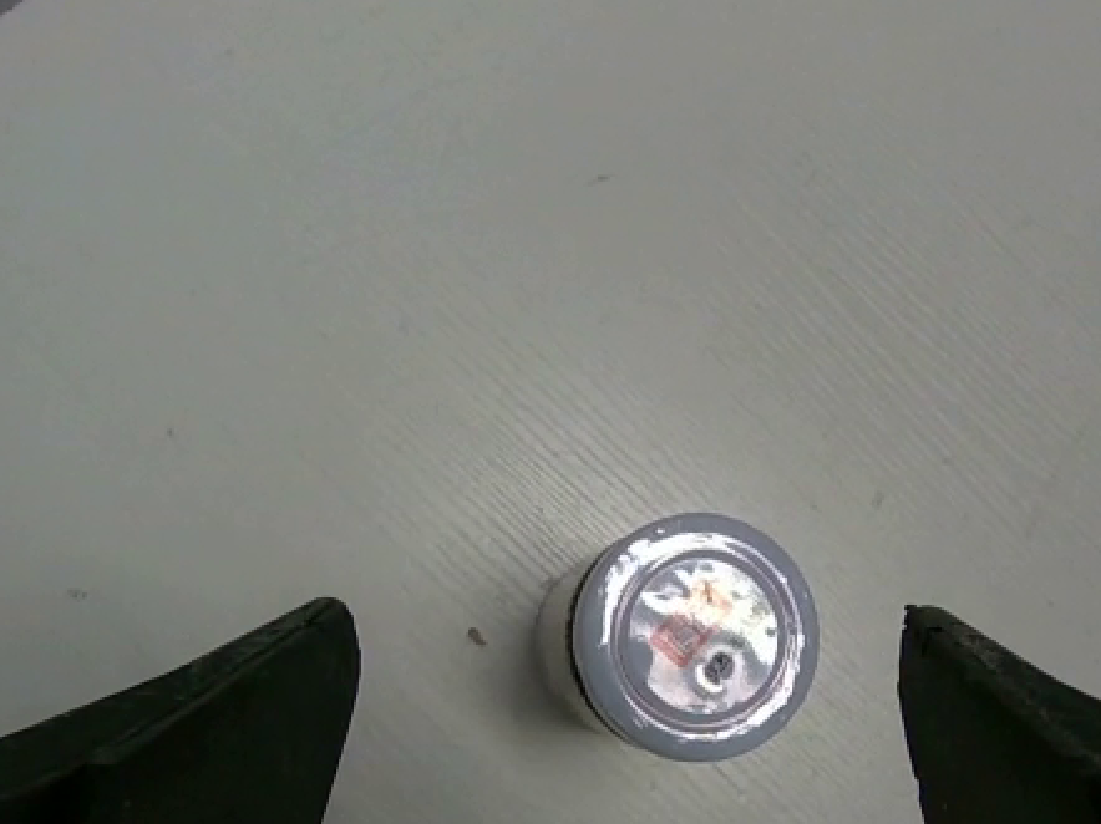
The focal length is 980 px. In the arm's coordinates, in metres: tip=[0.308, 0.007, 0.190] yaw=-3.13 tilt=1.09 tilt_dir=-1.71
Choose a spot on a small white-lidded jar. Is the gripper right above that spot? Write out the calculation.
Small white-lidded jar: at (681, 641)
Going straight down, the gripper lands at: (491, 664)
Error right in the picture ~ 0.035 m
Error up in the picture ~ 0.004 m
Picture right, in the arm's axes = (cos(yaw), sin(yaw)) = (cos(-3.13), sin(-3.13)) = (-1.000, -0.012)
Picture up, in the arm's axes = (-sin(yaw), cos(yaw)) = (0.012, -1.000)
Move = error right * picture right + error up * picture up = 0.035 * (-1.000, -0.012) + 0.004 * (0.012, -1.000) = (-0.035, -0.004) m
Target = tip + move = (0.308, 0.007) + (-0.035, -0.004) = (0.273, 0.003) m
Distance to move = sqrt((-0.035)**2 + (-0.004)**2) = 0.035 m
Lined up (within 0.02 m)? 0.035 >= 0.02, so no
